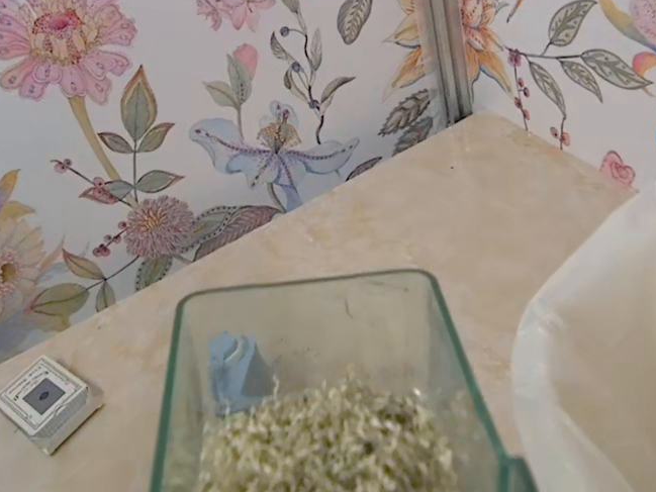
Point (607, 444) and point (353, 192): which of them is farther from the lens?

point (353, 192)

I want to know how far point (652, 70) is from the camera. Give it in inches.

25.4 inches

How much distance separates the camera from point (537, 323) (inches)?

9.7 inches

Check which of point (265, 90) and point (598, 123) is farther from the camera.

point (265, 90)

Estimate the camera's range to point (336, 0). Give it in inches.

33.4 inches

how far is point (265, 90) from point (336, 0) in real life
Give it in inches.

5.6 inches

